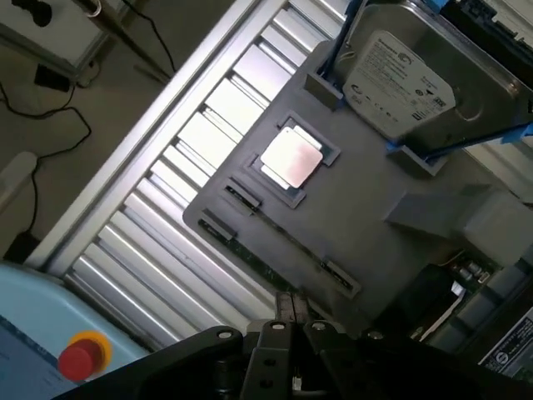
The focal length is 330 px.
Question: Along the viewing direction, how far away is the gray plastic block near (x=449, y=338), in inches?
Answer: approximately 11.8 in

